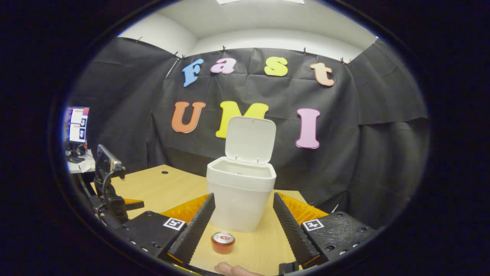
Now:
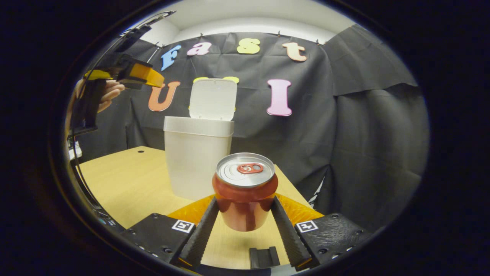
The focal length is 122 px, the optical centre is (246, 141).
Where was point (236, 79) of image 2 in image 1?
[266, 107]
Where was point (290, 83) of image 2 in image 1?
[319, 113]
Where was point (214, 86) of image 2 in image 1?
[252, 125]
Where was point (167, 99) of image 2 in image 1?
[192, 121]
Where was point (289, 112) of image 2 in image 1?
[317, 145]
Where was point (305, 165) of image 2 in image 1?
[325, 191]
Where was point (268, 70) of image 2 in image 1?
[297, 97]
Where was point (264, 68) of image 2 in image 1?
[293, 93]
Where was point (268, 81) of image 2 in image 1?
[297, 110]
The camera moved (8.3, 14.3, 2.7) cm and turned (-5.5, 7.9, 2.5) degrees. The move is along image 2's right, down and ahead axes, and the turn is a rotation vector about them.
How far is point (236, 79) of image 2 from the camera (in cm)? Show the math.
Match in image 1: (266, 107)
Lens distortion: too large to triangulate
Depth ~ 77.5 cm
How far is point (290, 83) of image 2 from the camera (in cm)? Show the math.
Match in image 1: (319, 113)
Lens distortion: too large to triangulate
Depth ~ 72.6 cm
